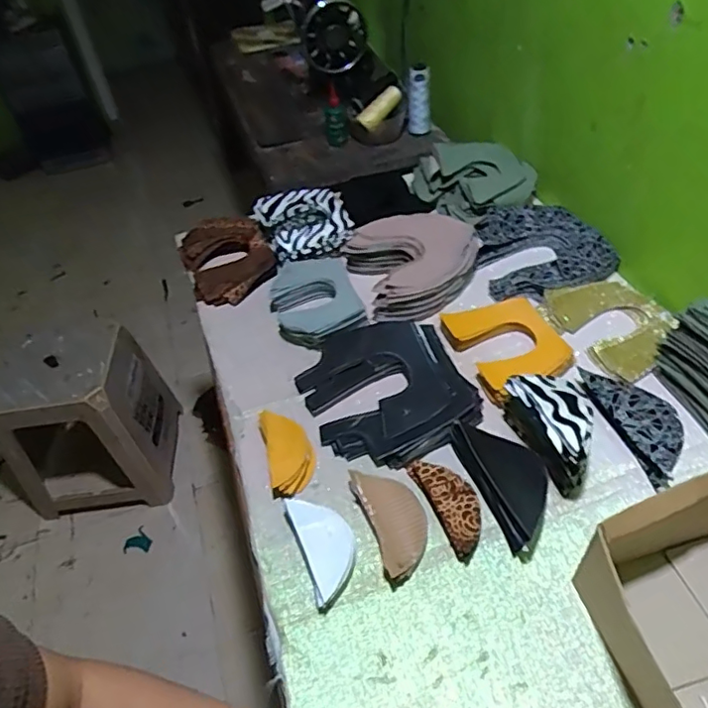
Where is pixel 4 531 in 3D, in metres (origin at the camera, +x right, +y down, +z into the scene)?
(-0.883, 0.450, 1.440)

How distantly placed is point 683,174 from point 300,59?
1.014m

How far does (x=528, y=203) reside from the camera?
92.3cm

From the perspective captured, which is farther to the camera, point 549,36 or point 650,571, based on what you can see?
point 549,36

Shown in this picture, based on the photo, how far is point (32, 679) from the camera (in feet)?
1.001

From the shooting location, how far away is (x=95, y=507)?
4.681ft

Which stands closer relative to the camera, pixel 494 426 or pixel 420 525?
pixel 420 525

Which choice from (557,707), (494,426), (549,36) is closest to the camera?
(557,707)

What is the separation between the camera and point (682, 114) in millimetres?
671

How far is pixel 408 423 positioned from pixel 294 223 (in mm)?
446

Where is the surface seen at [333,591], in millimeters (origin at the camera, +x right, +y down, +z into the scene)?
(-19, 228, 547)

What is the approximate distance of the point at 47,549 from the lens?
54.82 inches

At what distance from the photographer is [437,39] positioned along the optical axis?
1107 mm

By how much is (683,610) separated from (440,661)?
0.227 meters

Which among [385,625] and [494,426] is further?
[494,426]

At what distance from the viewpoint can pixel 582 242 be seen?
835mm

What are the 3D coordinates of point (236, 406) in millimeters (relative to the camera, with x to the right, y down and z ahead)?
(-153, 68, 742)

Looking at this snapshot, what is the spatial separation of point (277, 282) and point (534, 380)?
1.378ft

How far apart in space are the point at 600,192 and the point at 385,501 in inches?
23.26

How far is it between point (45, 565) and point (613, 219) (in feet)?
4.692

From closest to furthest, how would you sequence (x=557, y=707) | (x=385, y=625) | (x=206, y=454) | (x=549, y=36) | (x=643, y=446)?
(x=557, y=707)
(x=385, y=625)
(x=643, y=446)
(x=549, y=36)
(x=206, y=454)

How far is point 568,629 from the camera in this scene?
0.524 m

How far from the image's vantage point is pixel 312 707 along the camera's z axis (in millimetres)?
497
